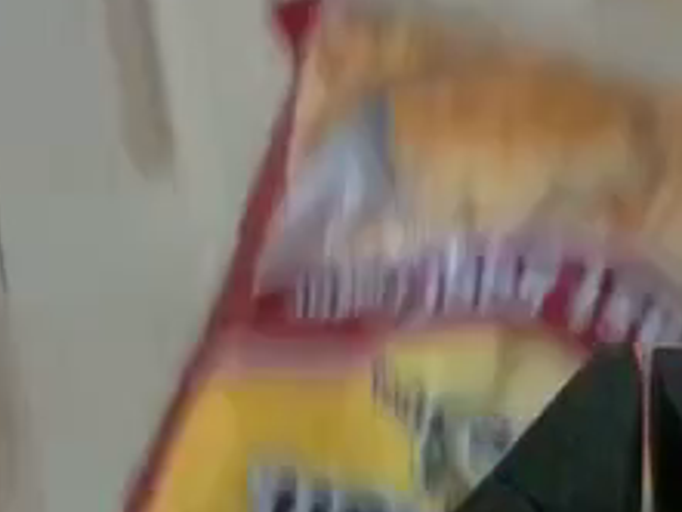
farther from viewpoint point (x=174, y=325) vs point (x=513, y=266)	Point (x=174, y=325)
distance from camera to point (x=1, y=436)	23 cm
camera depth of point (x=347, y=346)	15 cm
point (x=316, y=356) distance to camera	16 cm
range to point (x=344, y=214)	16 cm
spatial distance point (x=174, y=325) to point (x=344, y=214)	7 cm
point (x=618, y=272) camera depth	14 cm
